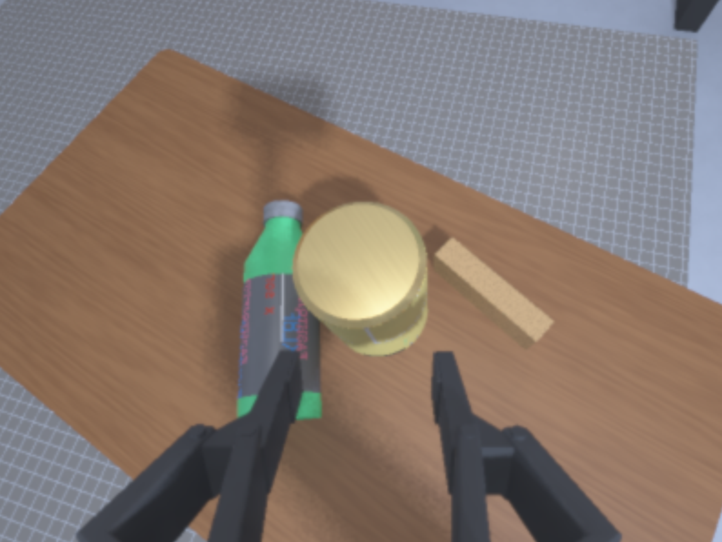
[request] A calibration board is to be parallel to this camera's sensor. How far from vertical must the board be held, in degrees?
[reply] 69
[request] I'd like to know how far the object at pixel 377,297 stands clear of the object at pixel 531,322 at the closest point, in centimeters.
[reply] 1.5
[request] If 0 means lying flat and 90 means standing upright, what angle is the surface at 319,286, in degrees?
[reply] 0
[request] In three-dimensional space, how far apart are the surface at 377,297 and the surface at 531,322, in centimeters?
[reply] 11.9
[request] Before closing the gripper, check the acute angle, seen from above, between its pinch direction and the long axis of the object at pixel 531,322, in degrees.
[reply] 44
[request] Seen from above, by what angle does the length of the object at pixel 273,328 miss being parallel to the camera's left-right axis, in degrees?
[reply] 87
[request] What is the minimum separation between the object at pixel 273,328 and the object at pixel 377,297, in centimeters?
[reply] 0.5
